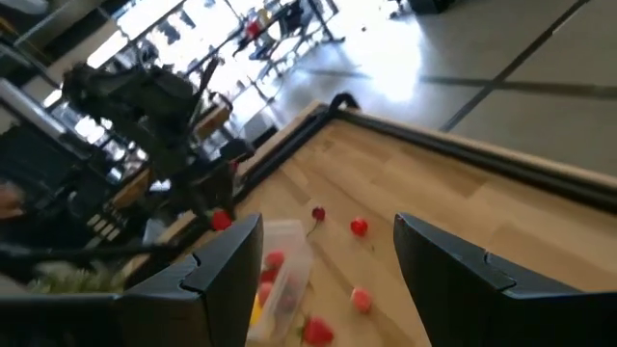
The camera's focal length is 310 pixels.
Question: Find the distance between the spot at pixel (276, 91) and the camera.
Answer: Roughly 13.8 ft.

Question: how far away is the spot at pixel (19, 181) from the camera in this shot
Answer: Roughly 10.1 ft.

Question: So how far away from us is the spot at pixel (198, 43) in this picture?
Answer: Roughly 13.0 ft.

Question: Would the spot at pixel (274, 57) be farther from the viewpoint than the spot at pixel (17, 213)?
Answer: Yep.

